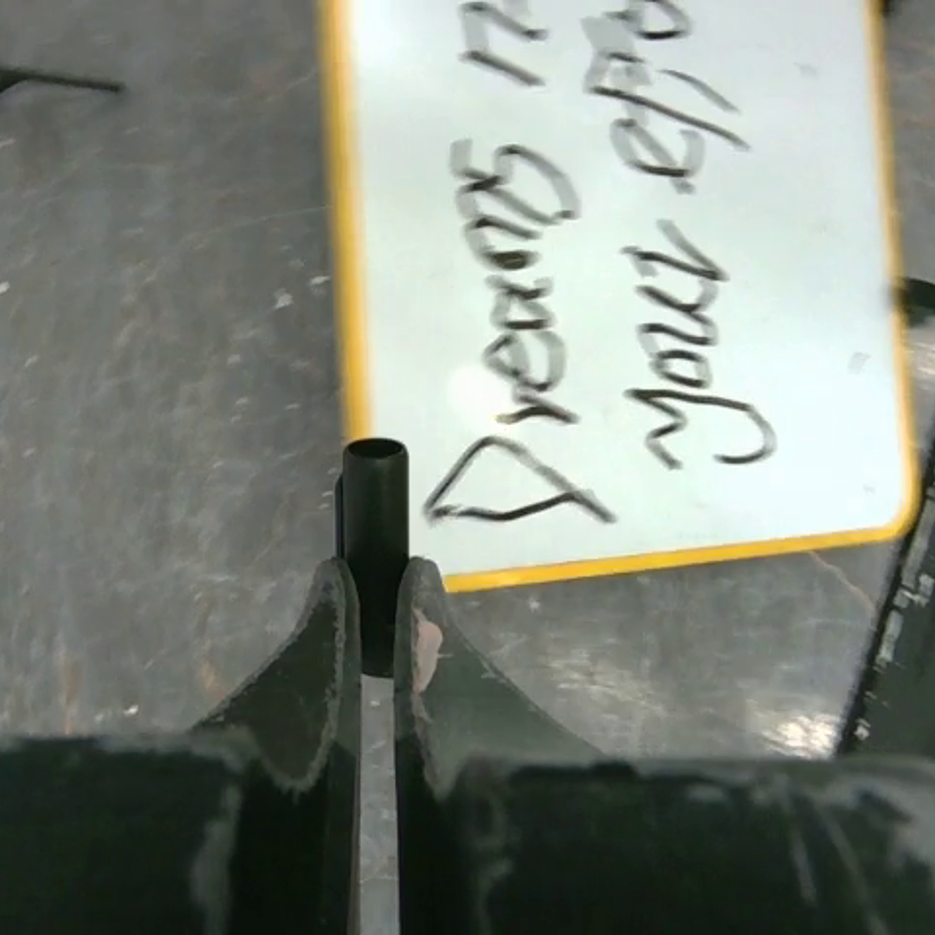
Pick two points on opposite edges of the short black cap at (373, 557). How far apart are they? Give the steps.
Physical size ≈ 1.1 cm
Opposite edges: (341, 557), (408, 557)
Size in pixels = 408 - 341 = 67 px
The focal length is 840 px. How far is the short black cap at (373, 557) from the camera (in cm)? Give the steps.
Distance from the camera = focal length * physical size / size in pixels = 840 * 1.1 / 67 = 13.8 cm
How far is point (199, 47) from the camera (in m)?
0.519
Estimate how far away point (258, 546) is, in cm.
49.8
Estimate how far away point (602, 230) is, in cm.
31.8
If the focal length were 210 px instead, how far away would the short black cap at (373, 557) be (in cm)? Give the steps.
Distance from the camera = focal length * physical size / size in pixels = 210 * 1.1 / 67 = 3.4 cm
